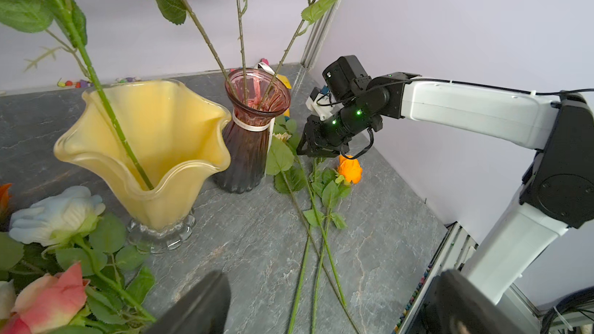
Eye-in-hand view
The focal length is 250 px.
**alignment move for the pink rose? Give it in centimetres. No need to be exact.**
left 29 centimeters, down 17 centimeters

**Should the TCP slide left or right to align with the purple vase near (247, 134)?**
left

**From the wrist camera, does the yellow vase near (172, 123) show up left or right of the gripper?**
left

**Depth of the purple vase near (247, 134) from the viewer? Give it in centimetres. No need to be exact.**
40 centimeters

**How far must the end effector move forward until its tips are level with the pink rose? Give it in centimetres. No need to be exact.**
10 centimeters

